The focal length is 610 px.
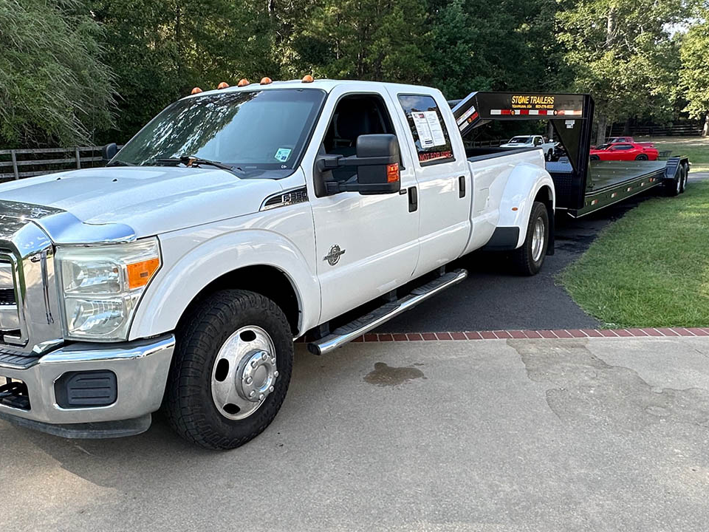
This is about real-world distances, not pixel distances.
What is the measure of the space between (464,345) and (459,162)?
1.60 m

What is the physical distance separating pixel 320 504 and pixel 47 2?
12.1 metres

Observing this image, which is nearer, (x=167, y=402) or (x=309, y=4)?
(x=167, y=402)

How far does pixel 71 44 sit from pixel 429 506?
1092cm

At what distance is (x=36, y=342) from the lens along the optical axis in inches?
109

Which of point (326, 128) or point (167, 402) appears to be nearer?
point (167, 402)

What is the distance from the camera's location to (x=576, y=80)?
34388mm

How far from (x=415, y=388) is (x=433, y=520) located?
1475 mm

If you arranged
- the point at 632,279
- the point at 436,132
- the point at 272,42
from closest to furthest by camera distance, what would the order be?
the point at 436,132, the point at 632,279, the point at 272,42

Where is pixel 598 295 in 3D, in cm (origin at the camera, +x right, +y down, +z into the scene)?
(254, 31, 656)

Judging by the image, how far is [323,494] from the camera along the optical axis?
3.03 meters

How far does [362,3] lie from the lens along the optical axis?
86.8ft

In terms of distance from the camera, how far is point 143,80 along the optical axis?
63.4ft

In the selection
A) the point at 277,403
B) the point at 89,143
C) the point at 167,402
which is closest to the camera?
the point at 167,402

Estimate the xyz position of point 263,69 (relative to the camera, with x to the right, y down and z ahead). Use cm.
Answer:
(-370, -795, 2438)

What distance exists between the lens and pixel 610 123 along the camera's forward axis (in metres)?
45.6

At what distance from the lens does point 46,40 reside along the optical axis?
32.7 feet

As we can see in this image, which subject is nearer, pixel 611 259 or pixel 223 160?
pixel 223 160

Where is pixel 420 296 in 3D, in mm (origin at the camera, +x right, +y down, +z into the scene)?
(535, 251, 5031)

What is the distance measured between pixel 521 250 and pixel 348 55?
72.4ft

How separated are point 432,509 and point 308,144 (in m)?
2.26

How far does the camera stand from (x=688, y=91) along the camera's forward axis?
32.4 metres

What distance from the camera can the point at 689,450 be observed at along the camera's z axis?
3497mm
